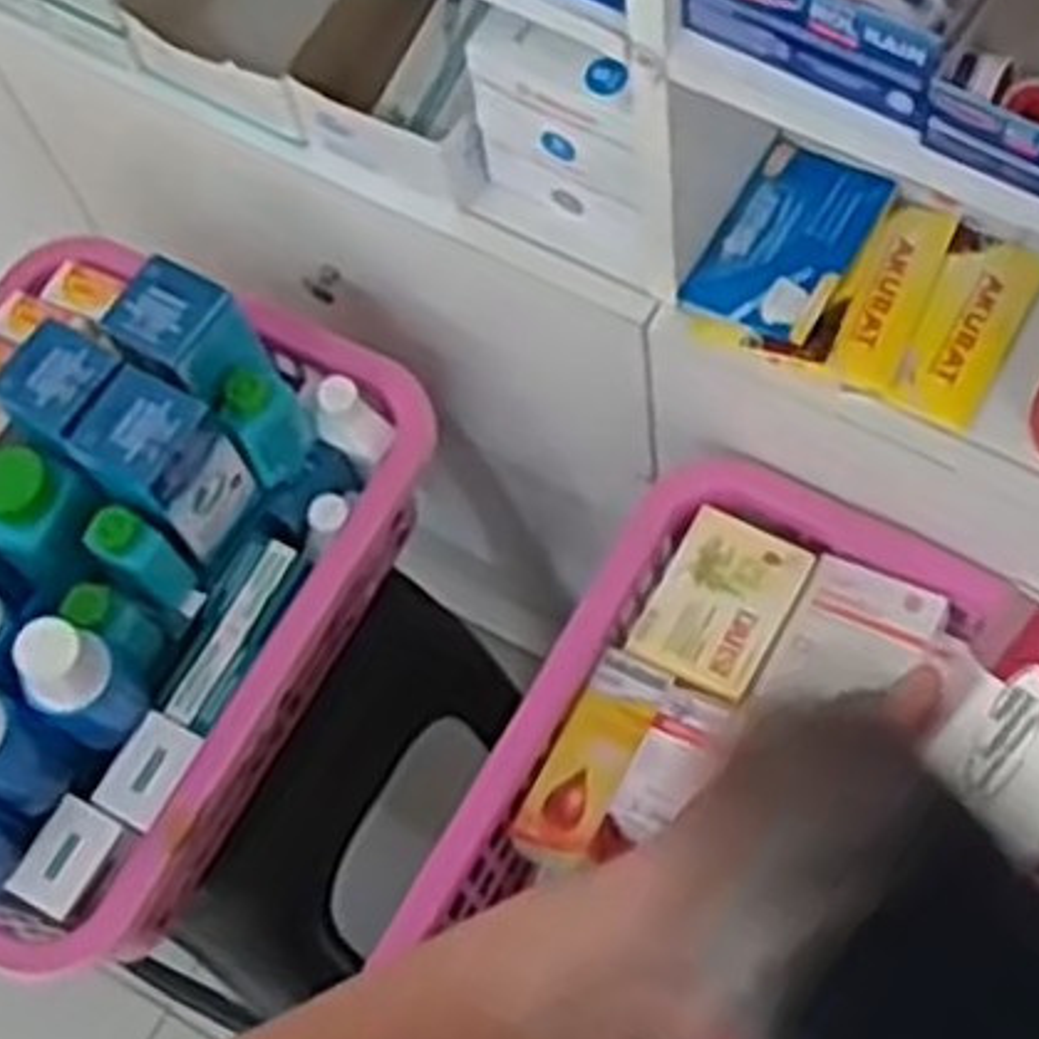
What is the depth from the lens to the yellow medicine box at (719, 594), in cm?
97.1
